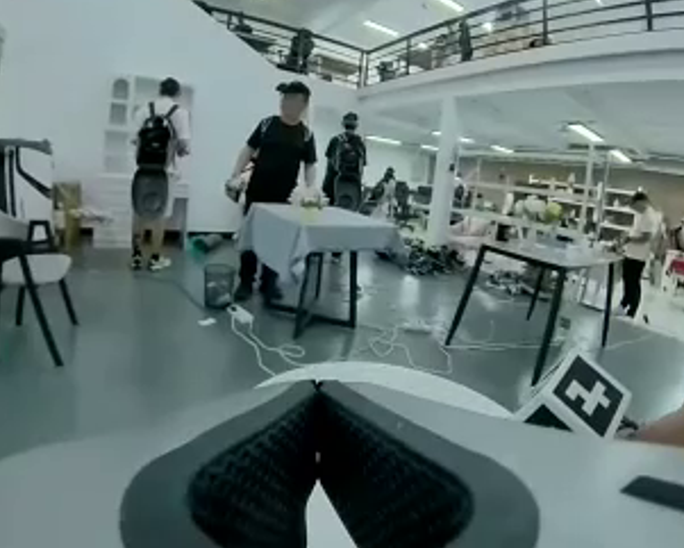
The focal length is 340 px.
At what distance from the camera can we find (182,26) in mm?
3385

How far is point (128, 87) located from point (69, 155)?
108.9 centimetres

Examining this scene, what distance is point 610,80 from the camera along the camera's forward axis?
10.107 ft

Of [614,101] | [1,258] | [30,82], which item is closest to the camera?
[1,258]

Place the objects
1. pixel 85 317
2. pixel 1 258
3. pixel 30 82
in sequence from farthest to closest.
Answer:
pixel 30 82 → pixel 85 317 → pixel 1 258

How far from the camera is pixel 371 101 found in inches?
257.31

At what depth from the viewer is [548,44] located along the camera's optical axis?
3.832m

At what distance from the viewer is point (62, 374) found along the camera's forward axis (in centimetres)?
142.4

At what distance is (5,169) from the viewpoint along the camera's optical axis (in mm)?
2016

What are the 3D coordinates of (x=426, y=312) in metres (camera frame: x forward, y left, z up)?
(3.114, -0.757, -0.357)

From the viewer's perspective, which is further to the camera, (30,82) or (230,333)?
(30,82)

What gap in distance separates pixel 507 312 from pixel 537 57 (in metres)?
3.268

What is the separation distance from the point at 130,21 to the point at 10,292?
3409mm

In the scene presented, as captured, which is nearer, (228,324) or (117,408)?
(117,408)

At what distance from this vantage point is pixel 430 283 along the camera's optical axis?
4053 millimetres

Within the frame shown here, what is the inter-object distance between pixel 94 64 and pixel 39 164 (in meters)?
1.663

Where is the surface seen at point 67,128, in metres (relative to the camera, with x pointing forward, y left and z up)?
(3.044, 3.203, 1.591)

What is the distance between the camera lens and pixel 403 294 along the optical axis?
3523mm

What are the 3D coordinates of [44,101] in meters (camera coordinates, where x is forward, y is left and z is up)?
(2.807, 3.442, 1.874)

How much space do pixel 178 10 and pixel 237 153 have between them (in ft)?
6.879

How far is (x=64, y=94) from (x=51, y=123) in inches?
15.25

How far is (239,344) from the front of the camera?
2.122 metres

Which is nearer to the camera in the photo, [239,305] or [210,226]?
[239,305]
